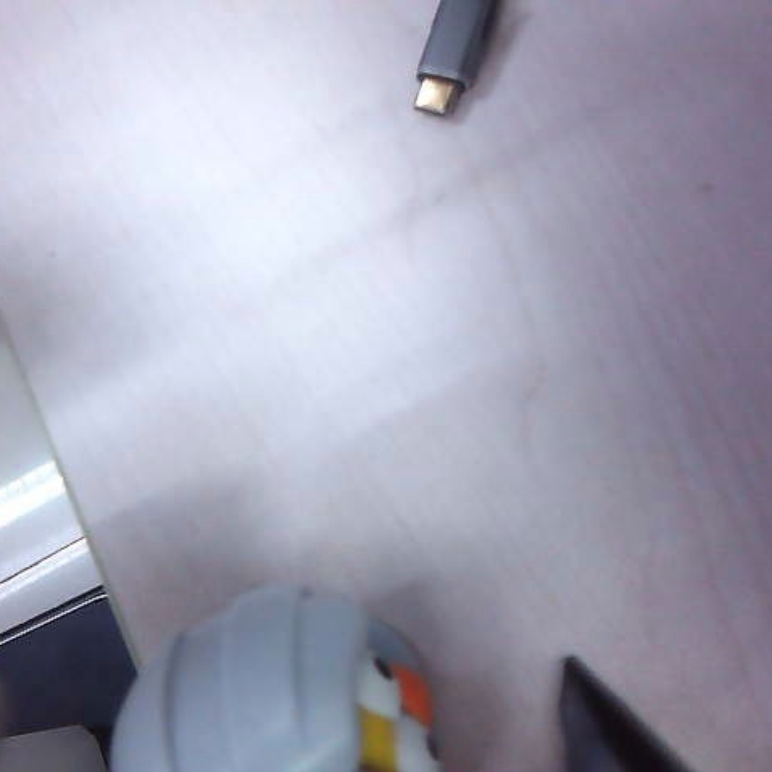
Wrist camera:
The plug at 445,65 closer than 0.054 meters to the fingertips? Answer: No.
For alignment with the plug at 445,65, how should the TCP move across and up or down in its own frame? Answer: 0.027 meters right / 0.058 meters up.
